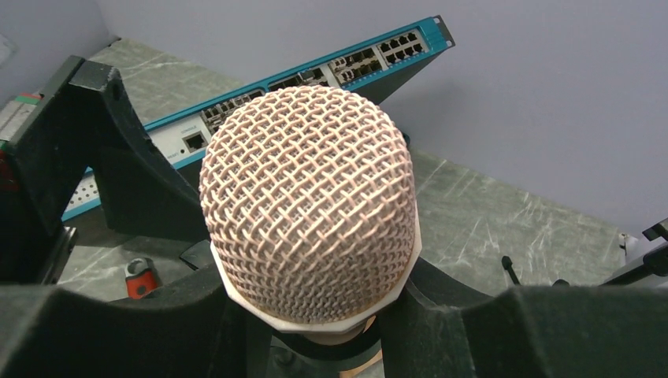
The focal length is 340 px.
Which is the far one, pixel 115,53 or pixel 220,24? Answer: Pixel 115,53
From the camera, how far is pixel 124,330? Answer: Approx. 1.9 inches
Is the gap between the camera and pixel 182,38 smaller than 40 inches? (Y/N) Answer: Y
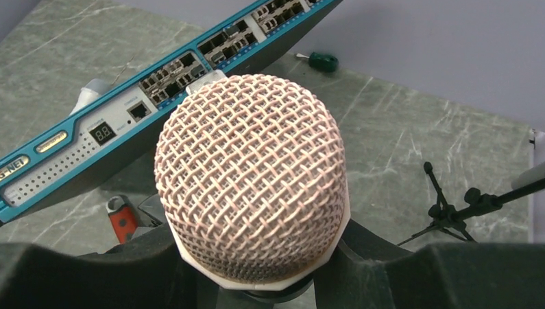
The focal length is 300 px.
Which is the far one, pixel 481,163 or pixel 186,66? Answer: Pixel 481,163
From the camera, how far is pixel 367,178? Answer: Approx. 21.0 inches
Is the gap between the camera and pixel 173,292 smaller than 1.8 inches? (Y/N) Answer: N
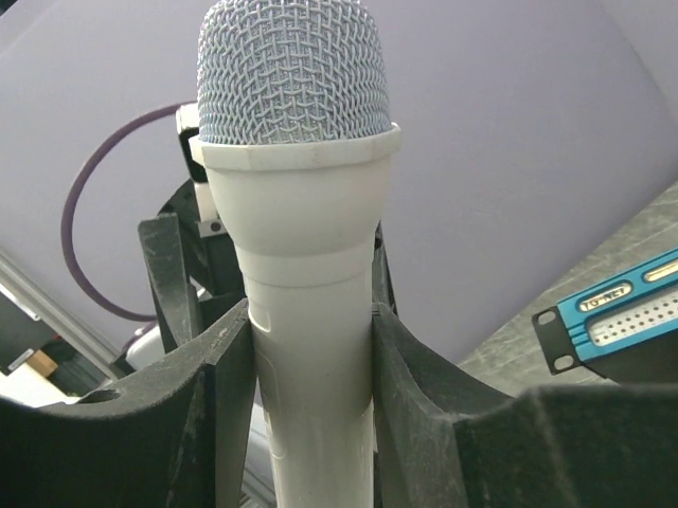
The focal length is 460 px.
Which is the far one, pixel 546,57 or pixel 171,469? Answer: Pixel 546,57
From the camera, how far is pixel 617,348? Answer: Approx. 10.4 inches
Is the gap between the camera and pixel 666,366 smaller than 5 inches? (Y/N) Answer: N
